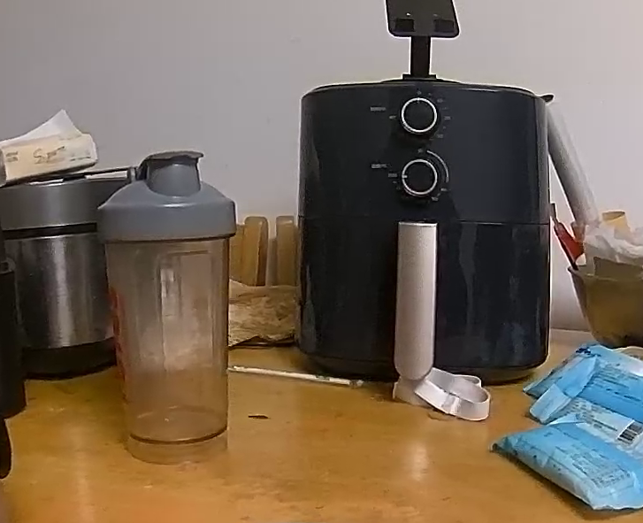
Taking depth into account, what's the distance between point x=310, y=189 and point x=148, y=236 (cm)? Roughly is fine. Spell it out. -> twenty-eight centimetres
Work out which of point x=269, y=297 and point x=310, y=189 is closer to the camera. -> point x=310, y=189
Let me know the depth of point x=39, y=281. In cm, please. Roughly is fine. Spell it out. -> sixty-one centimetres
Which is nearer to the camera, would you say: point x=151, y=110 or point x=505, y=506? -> point x=505, y=506
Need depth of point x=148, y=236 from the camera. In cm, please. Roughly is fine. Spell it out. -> forty centimetres
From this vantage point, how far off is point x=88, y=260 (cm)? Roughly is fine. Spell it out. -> sixty-three centimetres
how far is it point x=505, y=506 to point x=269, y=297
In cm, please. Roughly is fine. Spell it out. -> fifty-seven centimetres
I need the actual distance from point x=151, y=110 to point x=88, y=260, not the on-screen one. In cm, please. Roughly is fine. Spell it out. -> fifty-five centimetres
